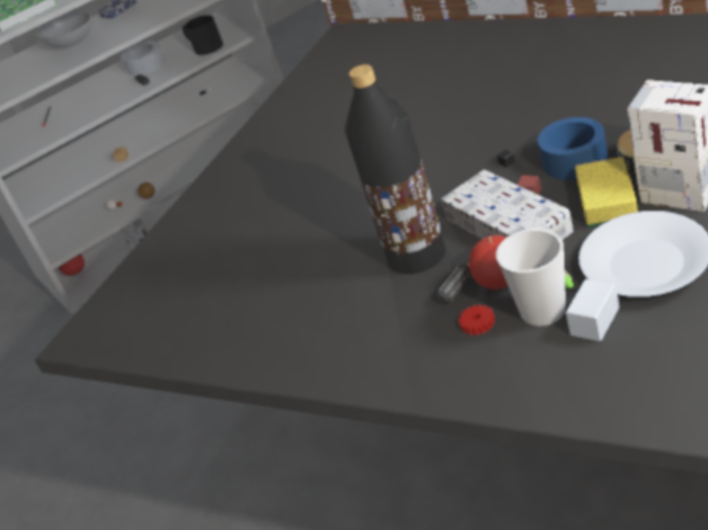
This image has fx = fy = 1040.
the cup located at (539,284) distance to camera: 1.28 meters.
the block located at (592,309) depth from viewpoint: 1.27 meters.
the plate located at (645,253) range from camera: 1.38 meters.
